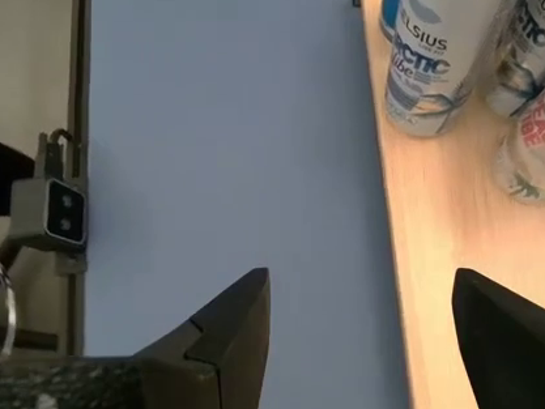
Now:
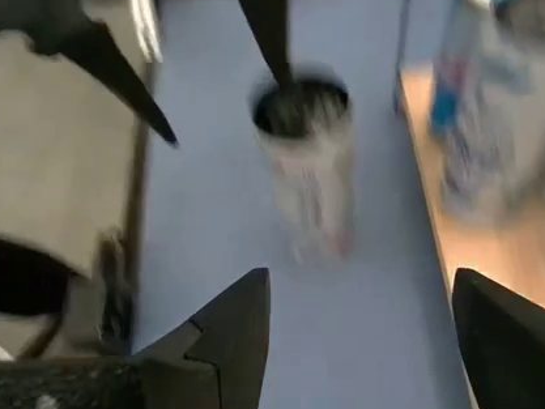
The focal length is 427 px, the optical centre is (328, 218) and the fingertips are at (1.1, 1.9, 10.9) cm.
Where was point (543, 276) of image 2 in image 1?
[477, 185]
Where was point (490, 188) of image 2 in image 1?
[429, 95]
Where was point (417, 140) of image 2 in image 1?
[369, 29]
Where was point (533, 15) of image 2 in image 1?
out of view
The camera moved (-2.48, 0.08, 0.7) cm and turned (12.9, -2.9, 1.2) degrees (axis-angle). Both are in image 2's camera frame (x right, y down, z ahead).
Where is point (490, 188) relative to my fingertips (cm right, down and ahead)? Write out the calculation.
Match in image 1: (429, 95)
Lens distortion: small
With the camera's turn undone = (429, 95) rotated by (-12.9, 2.9, -1.2) degrees = (446, 191)
Disparity in x = 446 - 490 = -44 px
Pixels from centre = 446 - 328 = 118 px
Depth = (focal length * move right - pixels from centre * move ahead) / disparity = (427 * (-2.48) - 118 * 0.7) / (-44) = (-1058.96 - 82.6) / (-44) = -1141.56 / (-44) = 25.9 cm
Right of the camera = (x - centre x) * depth / focal length = (490 - 328) * 25.9 / 427 = 9.8 cm
Down from the camera = (y - centre y) * depth / focal length = (188 - 218) * 25.9 / 427 = -1.8 cm
From the fingertips = (right, down, depth) - fingertips = (9.8, -1.8, 25.9) - (1.1, 1.9, 10.9) = (8.7, -3.7, 15.0) cm
Would closing now pinch that exact spot? no
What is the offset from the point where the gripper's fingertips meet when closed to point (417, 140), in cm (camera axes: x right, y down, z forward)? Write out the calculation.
Match in image 1: (369, 29)
Lens distortion: small
With the camera's turn undone = (369, 29) rotated by (-12.9, 2.9, -1.2) degrees = (385, 134)
Disparity in x = 385 - 417 = -32 px
Pixels from centre = 385 - 328 = 57 px
Depth = (focal length * move right - pixels from centre * move ahead) / disparity = (427 * (-2.48) - 57 * 0.7) / (-32) = (-1058.96 - 39.9) / (-32) = -1098.86 / (-32) = 34.3 cm
Right of the camera = (x - centre x) * depth / focal length = (417 - 328) * 34.3 / 427 = 7.1 cm
Down from the camera = (y - centre y) * depth / focal length = (140 - 218) * 34.3 / 427 = -6.3 cm
From the fingertips = (right, down, depth) - fingertips = (7.1, -6.3, 34.3) - (1.1, 1.9, 10.9) = (6.0, -8.2, 23.4) cm
Would closing now pinch that exact spot? no
